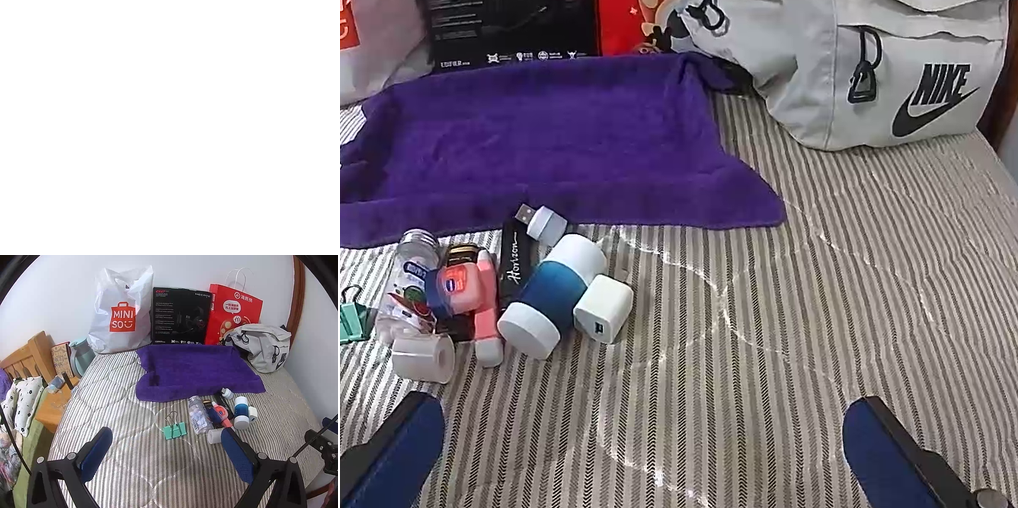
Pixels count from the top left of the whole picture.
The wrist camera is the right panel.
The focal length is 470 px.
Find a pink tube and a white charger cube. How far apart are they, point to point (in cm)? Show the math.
Pink tube: at (482, 308), depth ≈ 28.5 cm
White charger cube: at (603, 308), depth ≈ 26.9 cm
Gap across the image ≈ 7.9 cm
Depth gap = 28.5 - 26.9 = 1.6 cm
Total distance = √(gap across the image² + depth gap²) = √(7.9² + 1.6²) = 8.1 cm
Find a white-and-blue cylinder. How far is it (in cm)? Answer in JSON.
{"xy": [551, 296], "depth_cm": 26.8}
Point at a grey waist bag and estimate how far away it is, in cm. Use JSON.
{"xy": [848, 42], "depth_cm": 32.9}
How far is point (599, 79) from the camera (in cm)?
46.0
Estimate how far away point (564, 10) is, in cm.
46.0
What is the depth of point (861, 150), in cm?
41.6
